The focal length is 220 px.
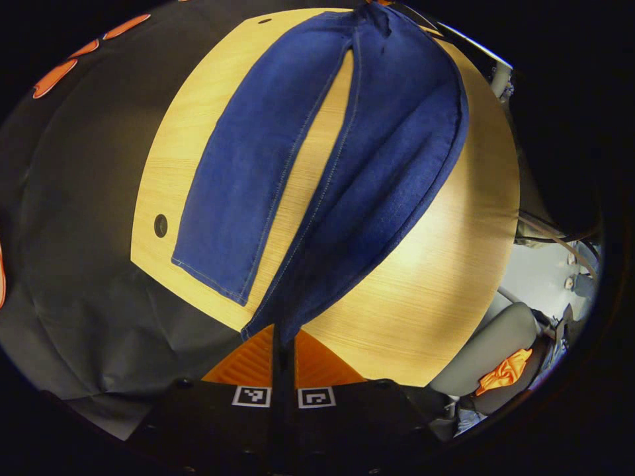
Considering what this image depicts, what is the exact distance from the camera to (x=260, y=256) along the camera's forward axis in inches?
10.56

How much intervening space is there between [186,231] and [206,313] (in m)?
0.162

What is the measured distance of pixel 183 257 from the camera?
0.990ft

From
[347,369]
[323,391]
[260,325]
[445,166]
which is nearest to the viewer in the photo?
[323,391]

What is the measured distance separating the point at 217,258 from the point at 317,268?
0.154m

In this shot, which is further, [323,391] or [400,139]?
[400,139]

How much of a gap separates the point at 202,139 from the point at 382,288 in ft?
1.260

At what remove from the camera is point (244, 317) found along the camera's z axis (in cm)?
28.3

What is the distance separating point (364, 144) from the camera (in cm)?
22.4

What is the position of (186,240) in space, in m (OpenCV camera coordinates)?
(-0.212, 0.004, 0.298)

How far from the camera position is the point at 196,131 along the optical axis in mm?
295

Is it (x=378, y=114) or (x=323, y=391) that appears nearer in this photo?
(x=323, y=391)

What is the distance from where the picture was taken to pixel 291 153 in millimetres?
252

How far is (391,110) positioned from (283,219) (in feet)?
0.709

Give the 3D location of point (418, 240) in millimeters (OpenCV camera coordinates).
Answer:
(116, 2, 223)

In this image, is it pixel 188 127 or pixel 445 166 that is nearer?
pixel 445 166

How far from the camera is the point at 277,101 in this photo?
250 mm

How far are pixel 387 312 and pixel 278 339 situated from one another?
0.162m

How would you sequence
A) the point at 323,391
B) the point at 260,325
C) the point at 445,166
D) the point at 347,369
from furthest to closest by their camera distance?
1. the point at 260,325
2. the point at 445,166
3. the point at 347,369
4. the point at 323,391

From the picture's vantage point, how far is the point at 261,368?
0.272 ft

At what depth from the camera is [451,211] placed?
0.211m

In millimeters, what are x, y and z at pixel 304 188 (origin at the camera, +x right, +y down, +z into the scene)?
(-15, -68, 252)

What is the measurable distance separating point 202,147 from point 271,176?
161mm
